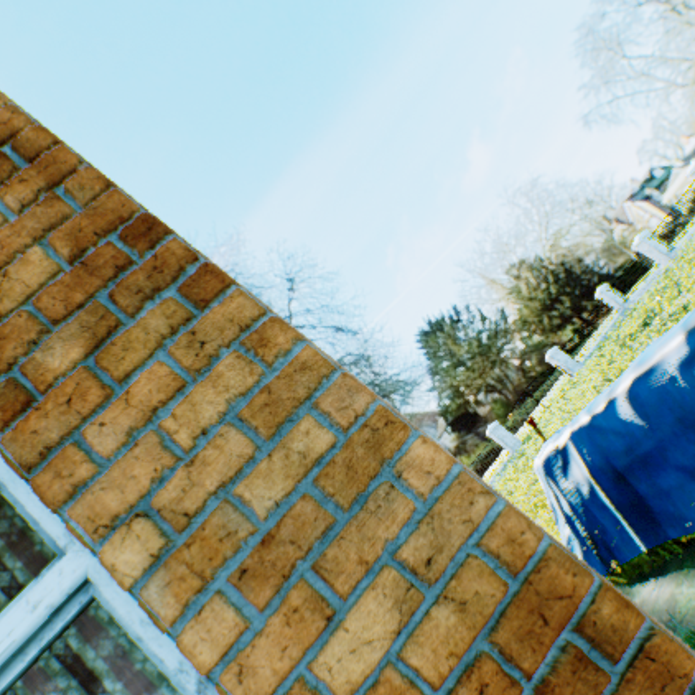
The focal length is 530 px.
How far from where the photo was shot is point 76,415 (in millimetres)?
1420

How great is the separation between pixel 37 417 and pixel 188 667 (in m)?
0.74

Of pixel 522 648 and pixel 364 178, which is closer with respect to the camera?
pixel 522 648

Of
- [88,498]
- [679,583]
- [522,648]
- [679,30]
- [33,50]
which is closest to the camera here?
[522,648]

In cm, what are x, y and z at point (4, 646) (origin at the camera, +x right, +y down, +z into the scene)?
(-80, 70, 127)

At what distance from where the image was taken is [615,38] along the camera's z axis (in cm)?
5748

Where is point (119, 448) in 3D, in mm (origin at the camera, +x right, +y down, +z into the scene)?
(-581, 264, 1396)

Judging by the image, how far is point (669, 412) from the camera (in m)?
3.72

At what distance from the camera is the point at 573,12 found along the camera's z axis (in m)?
57.7

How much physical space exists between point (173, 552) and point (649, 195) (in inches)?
2946

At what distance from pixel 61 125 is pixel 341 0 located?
36.6 meters

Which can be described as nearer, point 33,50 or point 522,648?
point 522,648

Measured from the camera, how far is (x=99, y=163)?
70.3 metres

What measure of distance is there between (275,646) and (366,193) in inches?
3040

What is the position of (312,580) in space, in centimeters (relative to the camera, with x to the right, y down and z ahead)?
(-8, 56, 126)

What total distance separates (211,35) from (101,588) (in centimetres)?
7594

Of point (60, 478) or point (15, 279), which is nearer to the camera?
point (60, 478)

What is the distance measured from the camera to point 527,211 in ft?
232

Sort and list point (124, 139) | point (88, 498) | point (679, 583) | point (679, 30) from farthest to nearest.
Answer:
point (124, 139), point (679, 30), point (679, 583), point (88, 498)

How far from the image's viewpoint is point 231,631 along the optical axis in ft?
3.88

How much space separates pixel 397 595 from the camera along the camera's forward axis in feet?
3.89

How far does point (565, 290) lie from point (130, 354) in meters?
77.3

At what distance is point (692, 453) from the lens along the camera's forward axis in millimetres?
3688
